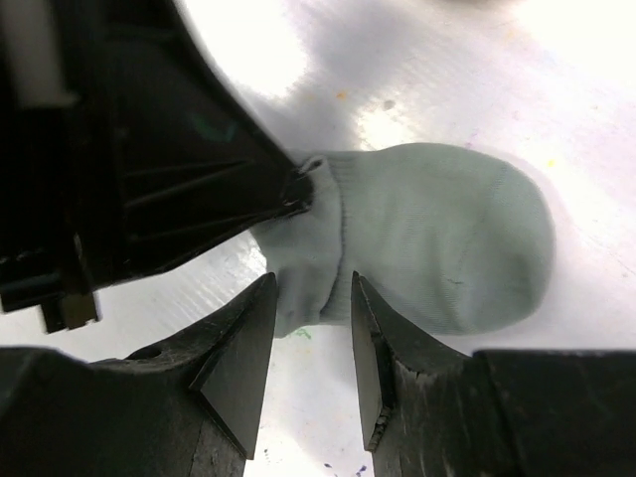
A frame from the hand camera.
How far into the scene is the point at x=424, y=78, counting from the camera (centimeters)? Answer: 16.3cm
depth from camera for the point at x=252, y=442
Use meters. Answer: 0.112m
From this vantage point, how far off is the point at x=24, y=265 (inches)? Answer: 3.0in
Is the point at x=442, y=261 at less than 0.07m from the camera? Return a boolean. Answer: False
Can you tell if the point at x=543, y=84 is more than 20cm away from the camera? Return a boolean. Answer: False
